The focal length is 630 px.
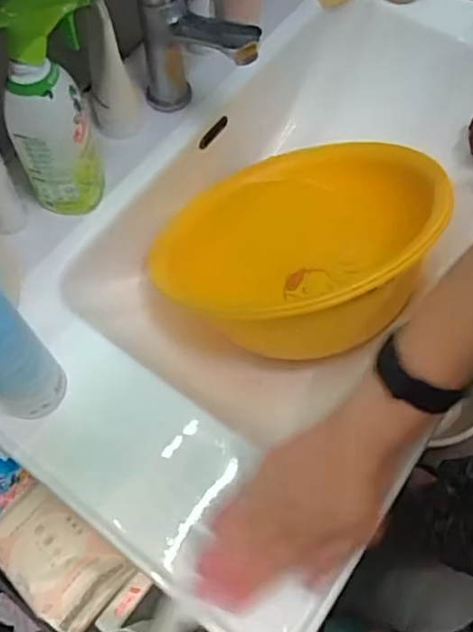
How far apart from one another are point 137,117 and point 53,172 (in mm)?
145

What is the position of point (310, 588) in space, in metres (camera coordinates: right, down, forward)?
(0.055, 0.204, 0.487)

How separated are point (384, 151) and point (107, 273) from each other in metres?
0.342

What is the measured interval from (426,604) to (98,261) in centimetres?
95.7

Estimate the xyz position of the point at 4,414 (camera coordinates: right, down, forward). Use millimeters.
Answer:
(-204, 86, 547)

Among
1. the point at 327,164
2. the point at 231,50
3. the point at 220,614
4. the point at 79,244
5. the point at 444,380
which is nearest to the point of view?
the point at 444,380

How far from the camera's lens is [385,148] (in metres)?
0.714

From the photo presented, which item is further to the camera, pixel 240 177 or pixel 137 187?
pixel 240 177

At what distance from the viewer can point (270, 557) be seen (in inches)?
19.46

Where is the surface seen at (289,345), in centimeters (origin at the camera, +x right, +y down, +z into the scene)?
(5.4, 3.0, 65.2)

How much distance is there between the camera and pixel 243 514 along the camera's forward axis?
1.656ft

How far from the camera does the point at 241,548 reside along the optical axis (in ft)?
1.638

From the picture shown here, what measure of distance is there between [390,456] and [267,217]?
39.4 cm

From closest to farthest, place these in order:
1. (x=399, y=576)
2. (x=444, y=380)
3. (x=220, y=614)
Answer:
1. (x=444, y=380)
2. (x=220, y=614)
3. (x=399, y=576)

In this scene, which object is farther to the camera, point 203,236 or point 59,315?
point 203,236

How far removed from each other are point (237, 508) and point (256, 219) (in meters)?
0.391

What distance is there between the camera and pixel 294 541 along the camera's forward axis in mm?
492

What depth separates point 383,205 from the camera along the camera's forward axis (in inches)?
27.35

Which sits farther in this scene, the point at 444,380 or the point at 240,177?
the point at 240,177

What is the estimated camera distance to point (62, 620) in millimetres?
589

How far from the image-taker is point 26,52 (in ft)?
1.588

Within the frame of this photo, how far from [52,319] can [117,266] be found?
0.148 meters

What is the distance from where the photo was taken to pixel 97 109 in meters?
0.650
